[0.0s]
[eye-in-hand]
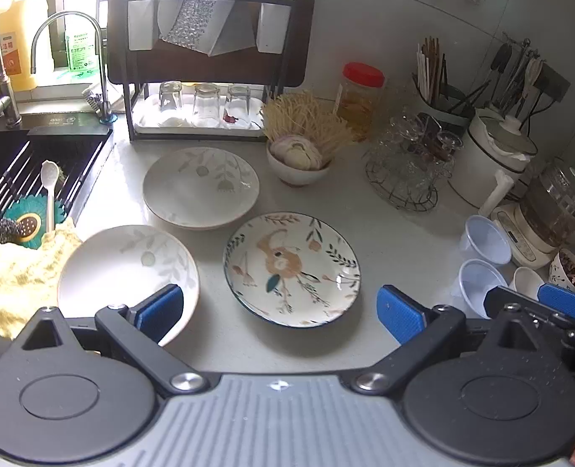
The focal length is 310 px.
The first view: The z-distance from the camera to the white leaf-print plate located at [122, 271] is 37.9 cm.
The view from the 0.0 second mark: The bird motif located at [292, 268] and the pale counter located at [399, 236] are 21.5 cm apart.
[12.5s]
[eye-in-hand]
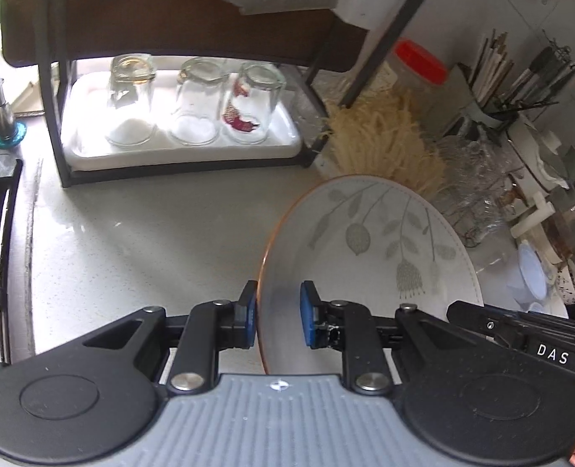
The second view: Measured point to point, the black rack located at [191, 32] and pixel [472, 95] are 48.2 cm apart.
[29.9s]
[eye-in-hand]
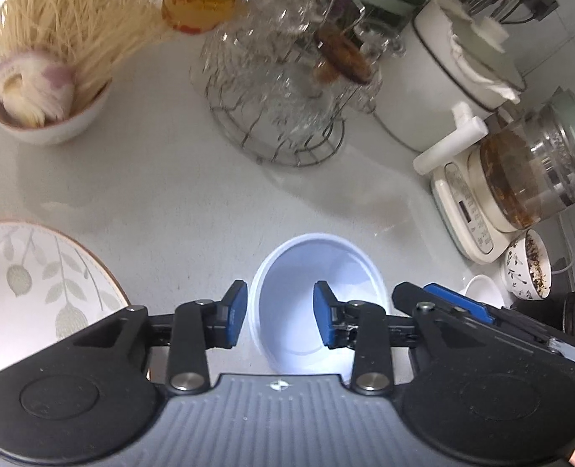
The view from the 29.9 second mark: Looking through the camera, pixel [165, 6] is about 30.0 cm away.
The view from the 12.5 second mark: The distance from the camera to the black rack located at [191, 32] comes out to 24.7 cm.
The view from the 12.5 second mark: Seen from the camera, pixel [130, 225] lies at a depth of 26.3 cm.
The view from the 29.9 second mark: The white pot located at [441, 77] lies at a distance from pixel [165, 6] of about 35.2 cm.
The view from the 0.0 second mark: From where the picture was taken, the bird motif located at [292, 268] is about 43.5 cm away.
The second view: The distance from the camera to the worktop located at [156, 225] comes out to 27.3 cm.
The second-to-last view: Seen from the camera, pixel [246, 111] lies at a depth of 33.1 cm.
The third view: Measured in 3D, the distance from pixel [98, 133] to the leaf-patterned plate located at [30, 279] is 14.8 cm.
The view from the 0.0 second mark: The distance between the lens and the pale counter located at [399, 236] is 52.8 cm.
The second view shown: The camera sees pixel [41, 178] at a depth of 23.9 cm.
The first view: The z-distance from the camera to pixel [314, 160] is 47.6 cm.
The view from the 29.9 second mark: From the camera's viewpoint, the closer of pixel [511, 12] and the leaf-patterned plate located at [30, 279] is the leaf-patterned plate located at [30, 279].
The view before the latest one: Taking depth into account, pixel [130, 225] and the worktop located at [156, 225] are 2.4 cm apart.
